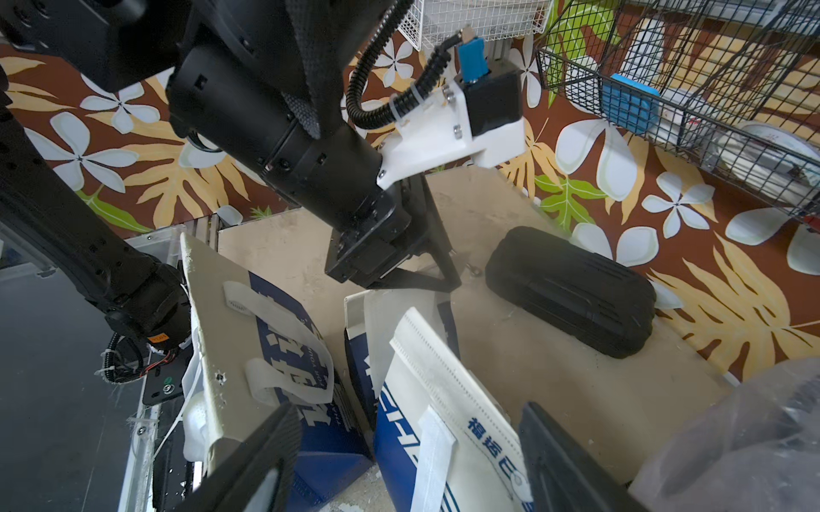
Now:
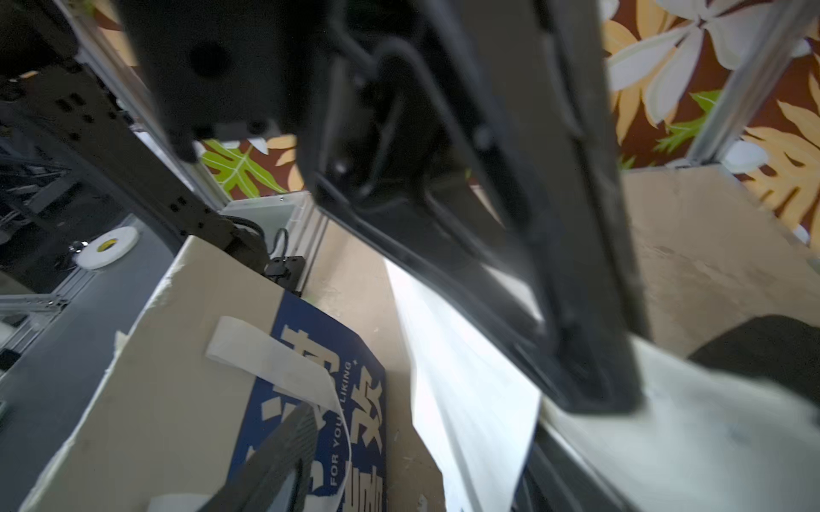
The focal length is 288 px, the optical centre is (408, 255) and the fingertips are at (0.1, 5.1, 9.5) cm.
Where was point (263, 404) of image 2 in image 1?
[267, 336]
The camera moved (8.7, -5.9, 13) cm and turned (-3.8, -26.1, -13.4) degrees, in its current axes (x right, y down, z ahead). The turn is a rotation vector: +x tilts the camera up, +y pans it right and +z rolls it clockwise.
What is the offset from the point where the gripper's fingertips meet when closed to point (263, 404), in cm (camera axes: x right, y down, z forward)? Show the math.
In image 1: (267, 336)
Lens distortion: small
With the camera's turn undone = (267, 336) rotated by (3.8, 26.1, 13.4) degrees = (397, 292)
Parallax in x = 397 - 263 = 134 px
Pixels from centre = 397 - 408 = -11 px
Depth = (focal length * move right - pixels from centre * move ahead) / parallax = (288 * 8.7 - (-11) * 13) / 134 = (2505.6 - (-143)) / 134 = 2648.6 / 134 = 19.8 cm
Right of the camera ~ -10.0 cm
Down from the camera ~ 9.6 cm
Offset = (right, down, depth) - fingertips = (-10.0, 9.6, 19.8) - (0.1, 5.1, 9.5) = (-10.1, 4.5, 10.3) cm
Would closing now pinch that exact spot? no
